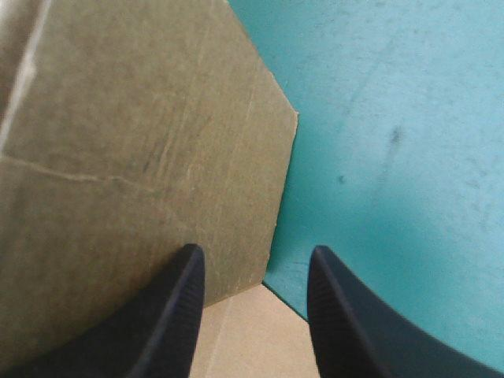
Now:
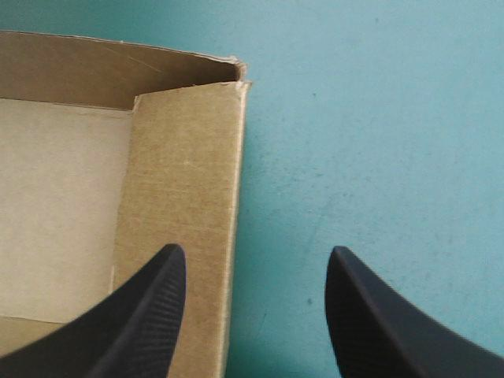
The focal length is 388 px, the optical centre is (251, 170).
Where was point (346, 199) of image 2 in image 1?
[411, 43]
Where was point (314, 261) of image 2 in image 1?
[352, 129]
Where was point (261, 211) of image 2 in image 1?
[286, 61]
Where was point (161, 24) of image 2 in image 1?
out of view
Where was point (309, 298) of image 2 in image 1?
[340, 176]
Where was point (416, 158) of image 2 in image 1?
out of view
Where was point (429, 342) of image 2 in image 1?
on the gripper
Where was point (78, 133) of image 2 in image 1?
out of view
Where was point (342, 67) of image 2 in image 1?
out of view
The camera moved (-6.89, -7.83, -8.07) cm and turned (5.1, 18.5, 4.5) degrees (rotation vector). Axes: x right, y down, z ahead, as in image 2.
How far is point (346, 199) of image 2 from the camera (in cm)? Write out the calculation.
Match in image 1: (411, 43)
Lens distortion: small
Without the rotation = (411, 43) rotated by (-5.1, -18.5, -4.5) degrees = (268, 82)
Parallax in y = 82 - 199 = -117 px
Pixels from centre = 82 - 170 = -88 px
Depth = (focal length * move down - pixels from centre * move ahead) / parallax = (388 * (-7.83) - (-88) * (-8.07)) / (-117) = (-3038.04 - 710.16) / (-117) = -3748.2 / (-117) = 32.0 cm
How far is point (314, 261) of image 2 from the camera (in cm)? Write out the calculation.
Match in image 1: (352, 129)
Lens distortion: small
Without the rotation = (352, 129) rotated by (-5.1, -18.5, -4.5) degrees = (222, 162)
Parallax in y = 162 - 261 = -99 px
Pixels from centre = 162 - 170 = -8 px
Depth = (focal length * move down - pixels from centre * move ahead) / parallax = (388 * (-7.83) - (-8) * (-8.07)) / (-99) = (-3038.04 - 64.56) / (-99) = -3102.6 / (-99) = 31.3 cm
